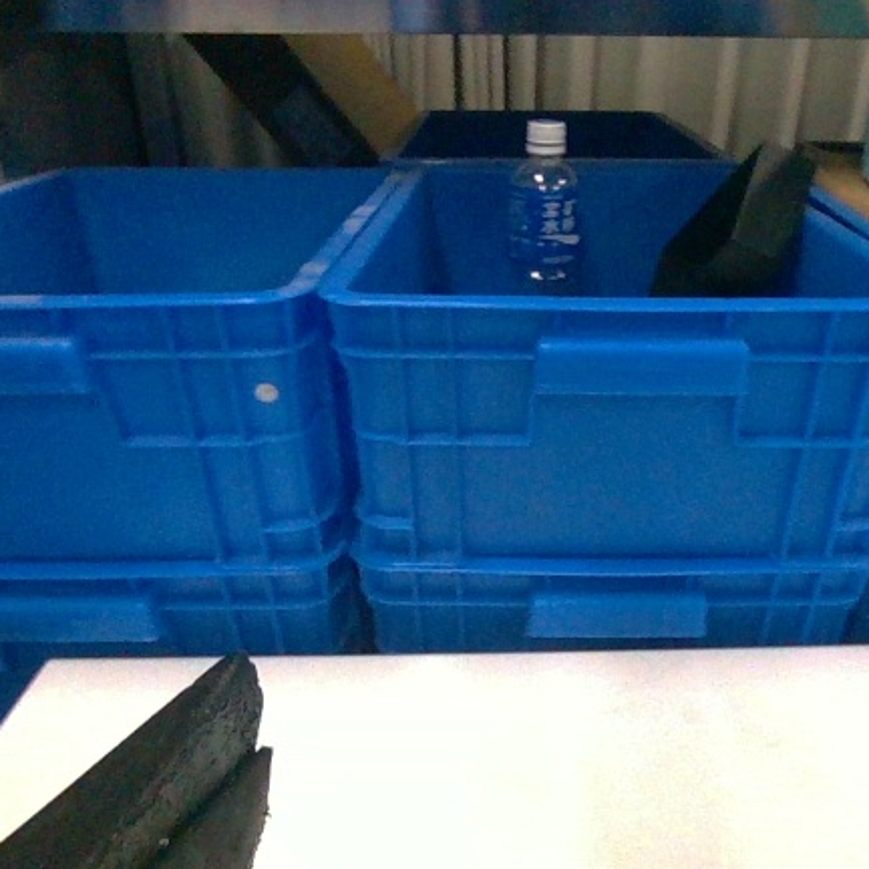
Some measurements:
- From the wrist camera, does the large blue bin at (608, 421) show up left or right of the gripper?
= right
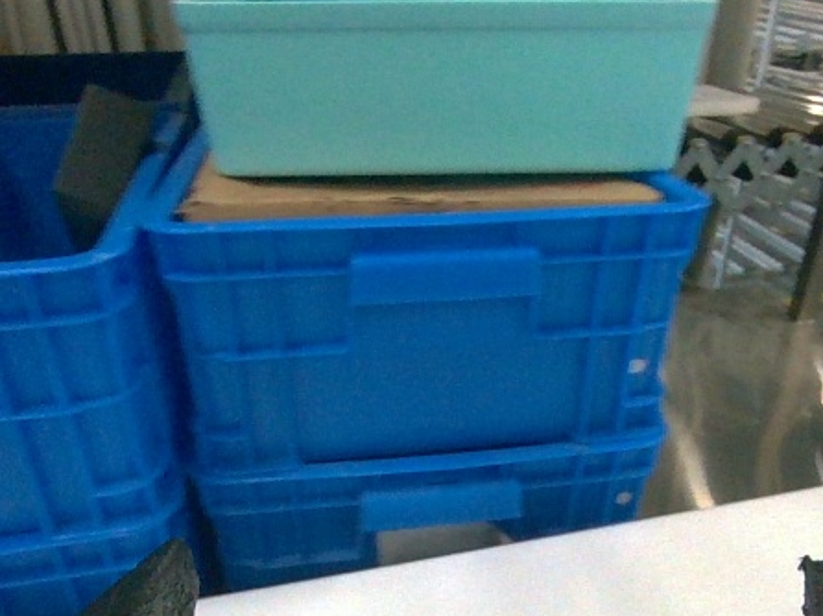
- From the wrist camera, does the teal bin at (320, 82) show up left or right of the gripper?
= left
